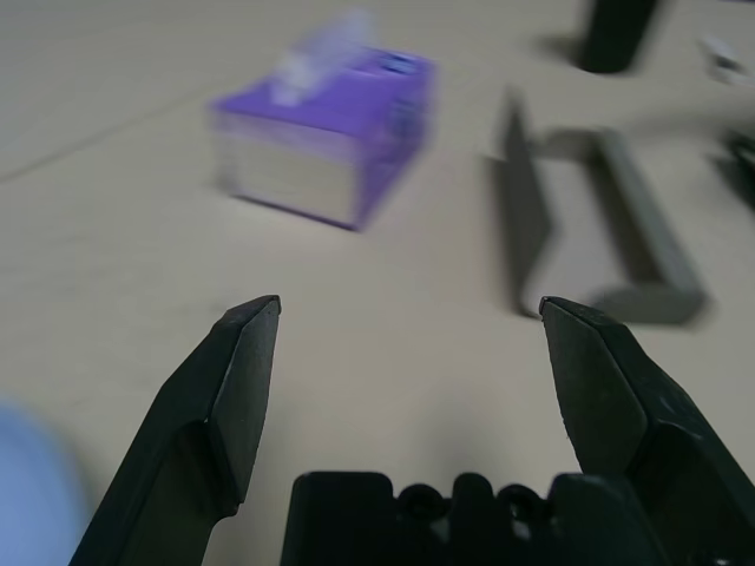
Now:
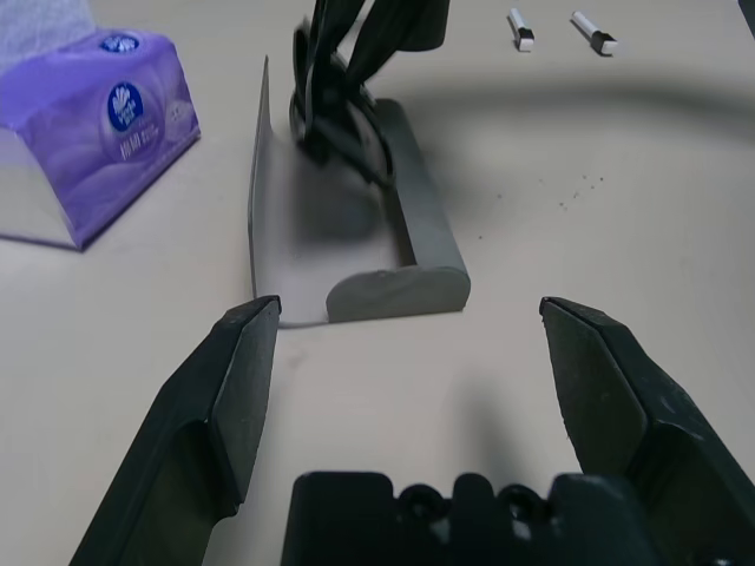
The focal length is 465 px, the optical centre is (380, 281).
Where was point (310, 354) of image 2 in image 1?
hidden
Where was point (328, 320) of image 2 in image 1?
hidden
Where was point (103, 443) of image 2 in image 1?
[413, 384]
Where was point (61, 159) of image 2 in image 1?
[366, 158]
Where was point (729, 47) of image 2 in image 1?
out of view
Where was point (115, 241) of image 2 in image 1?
[379, 226]
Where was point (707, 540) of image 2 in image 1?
on the gripper
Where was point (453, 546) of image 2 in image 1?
on the gripper
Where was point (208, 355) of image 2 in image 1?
on the gripper
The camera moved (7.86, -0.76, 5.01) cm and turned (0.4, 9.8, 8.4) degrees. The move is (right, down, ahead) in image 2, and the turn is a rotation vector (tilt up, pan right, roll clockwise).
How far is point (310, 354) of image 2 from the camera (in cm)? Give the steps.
Same point in image 1: hidden, so can't triangulate
Depth by eye ≈ 17.7 cm
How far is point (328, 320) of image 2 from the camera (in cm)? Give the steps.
Same point in image 1: hidden, so can't triangulate
Depth by eye ≈ 18.8 cm
